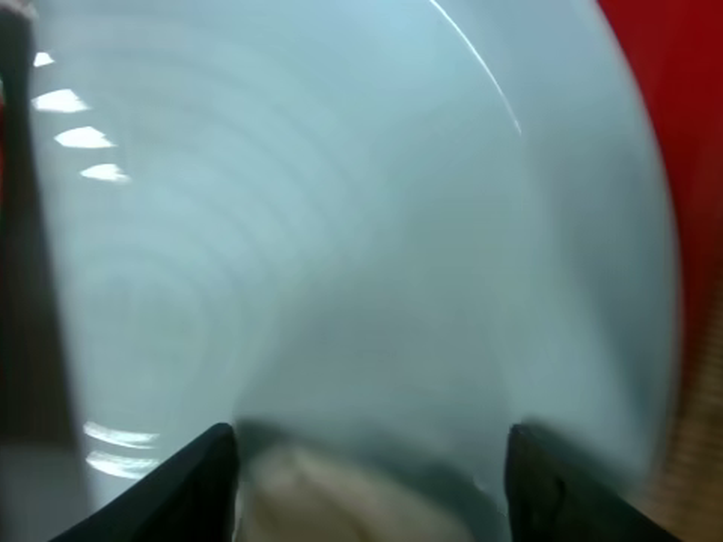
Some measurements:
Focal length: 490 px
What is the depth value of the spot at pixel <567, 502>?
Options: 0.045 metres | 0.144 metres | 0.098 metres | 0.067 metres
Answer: 0.067 metres
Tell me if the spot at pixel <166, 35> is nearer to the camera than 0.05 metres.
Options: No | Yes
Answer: No
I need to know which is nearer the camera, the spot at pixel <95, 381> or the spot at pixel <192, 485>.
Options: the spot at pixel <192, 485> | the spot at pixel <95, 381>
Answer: the spot at pixel <192, 485>
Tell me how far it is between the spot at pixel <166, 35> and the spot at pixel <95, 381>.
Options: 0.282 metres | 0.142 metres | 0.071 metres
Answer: 0.071 metres
